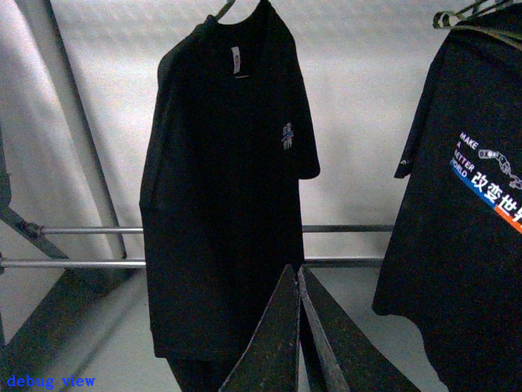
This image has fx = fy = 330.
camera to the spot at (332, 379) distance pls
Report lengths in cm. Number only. 6.6
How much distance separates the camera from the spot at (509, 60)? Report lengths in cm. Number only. 50.3
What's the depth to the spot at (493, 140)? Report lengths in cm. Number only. 55.2
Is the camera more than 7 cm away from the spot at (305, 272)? Yep.
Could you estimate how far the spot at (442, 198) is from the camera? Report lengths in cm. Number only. 68.4
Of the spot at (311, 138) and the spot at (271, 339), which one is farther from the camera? spot at (311, 138)
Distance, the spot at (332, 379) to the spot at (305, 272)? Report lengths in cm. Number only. 3.2
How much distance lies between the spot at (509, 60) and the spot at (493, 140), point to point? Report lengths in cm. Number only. 12.6
